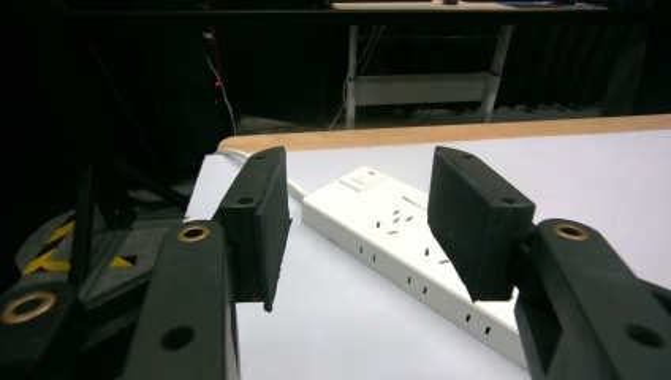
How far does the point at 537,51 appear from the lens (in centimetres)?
226.2

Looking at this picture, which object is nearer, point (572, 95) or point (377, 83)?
point (377, 83)

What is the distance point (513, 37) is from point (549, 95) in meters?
0.540

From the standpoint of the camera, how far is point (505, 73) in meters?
2.333

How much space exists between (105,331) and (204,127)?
151.6 centimetres

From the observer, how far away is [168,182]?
1.450m

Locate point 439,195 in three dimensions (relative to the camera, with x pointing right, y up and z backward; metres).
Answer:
(0.035, -0.002, -0.115)

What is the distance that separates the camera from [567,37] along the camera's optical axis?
2220mm

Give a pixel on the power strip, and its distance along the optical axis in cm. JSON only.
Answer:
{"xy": [396, 238], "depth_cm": 26.1}

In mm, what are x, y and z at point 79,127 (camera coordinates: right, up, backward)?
(-838, 206, -1116)

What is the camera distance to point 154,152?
1358 millimetres

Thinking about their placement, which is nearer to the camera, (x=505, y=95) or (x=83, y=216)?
(x=83, y=216)

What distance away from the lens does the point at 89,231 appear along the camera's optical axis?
46.27 inches

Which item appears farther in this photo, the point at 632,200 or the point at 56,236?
the point at 56,236

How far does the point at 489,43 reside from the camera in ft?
6.637

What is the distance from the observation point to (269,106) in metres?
2.046

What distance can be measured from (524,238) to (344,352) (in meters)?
0.159

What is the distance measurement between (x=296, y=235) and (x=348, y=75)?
5.112ft
